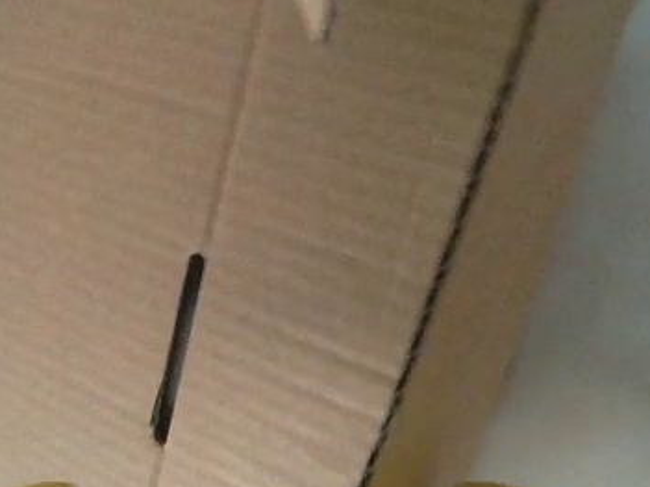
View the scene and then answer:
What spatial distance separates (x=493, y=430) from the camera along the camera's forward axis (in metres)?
0.123

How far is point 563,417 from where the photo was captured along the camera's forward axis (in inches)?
4.70

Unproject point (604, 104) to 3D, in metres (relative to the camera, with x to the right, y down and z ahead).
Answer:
(0.043, -0.021, 0.116)

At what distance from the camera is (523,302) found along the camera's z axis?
0.118m

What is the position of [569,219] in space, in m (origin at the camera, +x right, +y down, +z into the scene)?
(0.038, -0.004, 0.118)

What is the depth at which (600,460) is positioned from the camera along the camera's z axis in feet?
0.385

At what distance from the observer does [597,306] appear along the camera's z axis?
11.7 cm

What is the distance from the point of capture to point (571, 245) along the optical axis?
0.388ft

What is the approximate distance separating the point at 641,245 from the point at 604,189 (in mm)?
10

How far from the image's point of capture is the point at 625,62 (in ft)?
0.377

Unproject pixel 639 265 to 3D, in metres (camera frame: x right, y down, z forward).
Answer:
(0.048, 0.003, 0.115)

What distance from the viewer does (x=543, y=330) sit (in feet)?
0.394

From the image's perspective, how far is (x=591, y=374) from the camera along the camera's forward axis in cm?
11.8
